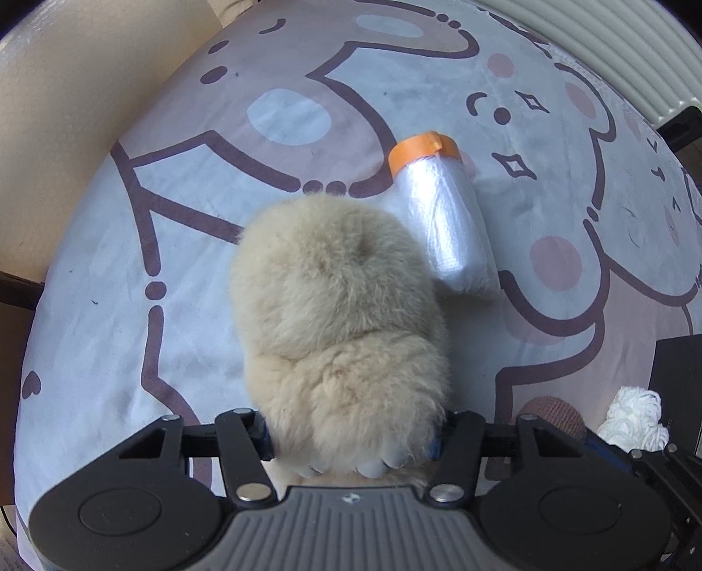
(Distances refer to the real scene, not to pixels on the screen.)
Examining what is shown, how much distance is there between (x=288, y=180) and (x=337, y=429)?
15.3 cm

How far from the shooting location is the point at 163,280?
0.173 meters

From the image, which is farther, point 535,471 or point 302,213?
point 302,213

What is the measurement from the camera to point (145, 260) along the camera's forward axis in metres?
0.174

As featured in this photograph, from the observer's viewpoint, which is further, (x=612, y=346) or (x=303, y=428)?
(x=612, y=346)

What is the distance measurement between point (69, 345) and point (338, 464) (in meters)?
0.202

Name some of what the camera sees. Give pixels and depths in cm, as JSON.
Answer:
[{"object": "beige plush toy", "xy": [342, 316], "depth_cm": 9.8}, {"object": "orange core", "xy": [421, 151], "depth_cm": 15.3}, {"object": "bear-print cloth", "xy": [131, 286], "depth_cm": 17.1}]

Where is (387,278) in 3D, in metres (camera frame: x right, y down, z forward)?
(0.011, -0.014, 0.103)

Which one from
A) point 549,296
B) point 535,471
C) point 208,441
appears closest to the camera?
point 535,471

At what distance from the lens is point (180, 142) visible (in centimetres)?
18.8

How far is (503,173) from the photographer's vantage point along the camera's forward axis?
0.650ft

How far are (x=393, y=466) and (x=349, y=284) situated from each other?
59 millimetres

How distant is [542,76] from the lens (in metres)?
0.224

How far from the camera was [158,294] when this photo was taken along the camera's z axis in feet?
0.563

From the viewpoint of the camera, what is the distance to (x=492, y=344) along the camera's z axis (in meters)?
0.181

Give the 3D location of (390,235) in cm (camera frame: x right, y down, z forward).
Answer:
(1.4, -3.0, 11.0)

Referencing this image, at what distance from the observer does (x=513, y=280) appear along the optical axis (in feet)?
0.616

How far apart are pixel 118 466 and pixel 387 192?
0.188 m
